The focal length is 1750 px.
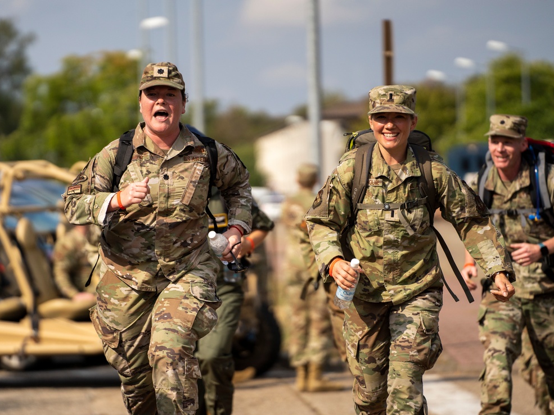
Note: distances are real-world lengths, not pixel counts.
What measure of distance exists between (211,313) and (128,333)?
0.50m

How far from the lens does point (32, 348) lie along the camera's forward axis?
55.3ft

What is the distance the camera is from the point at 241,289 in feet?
41.5

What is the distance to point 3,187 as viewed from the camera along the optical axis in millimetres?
17530

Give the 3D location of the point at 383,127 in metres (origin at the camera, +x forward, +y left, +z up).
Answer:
(9.70, -0.59, 0.44)

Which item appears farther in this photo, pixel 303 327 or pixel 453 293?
pixel 303 327

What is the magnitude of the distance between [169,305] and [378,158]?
148cm

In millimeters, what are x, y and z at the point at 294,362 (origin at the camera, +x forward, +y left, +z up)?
(16844, -168, -1498)

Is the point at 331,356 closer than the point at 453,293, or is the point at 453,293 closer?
the point at 453,293

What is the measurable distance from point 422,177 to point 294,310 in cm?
800

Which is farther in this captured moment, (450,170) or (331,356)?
(331,356)

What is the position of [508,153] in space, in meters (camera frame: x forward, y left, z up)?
(11.99, -1.59, 0.37)

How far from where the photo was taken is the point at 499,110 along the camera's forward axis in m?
78.4

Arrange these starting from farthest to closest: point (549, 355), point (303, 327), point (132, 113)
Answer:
point (132, 113) → point (303, 327) → point (549, 355)

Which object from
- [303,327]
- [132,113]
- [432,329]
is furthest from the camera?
[132,113]

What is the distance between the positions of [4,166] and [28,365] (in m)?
2.83

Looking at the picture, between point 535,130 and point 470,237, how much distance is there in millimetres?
48554

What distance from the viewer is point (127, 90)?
6643cm

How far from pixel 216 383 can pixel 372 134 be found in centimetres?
253

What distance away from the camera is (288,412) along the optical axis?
48.7 feet

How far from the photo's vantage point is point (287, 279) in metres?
17.8

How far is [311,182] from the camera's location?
701 inches

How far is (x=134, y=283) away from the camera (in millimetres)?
9609
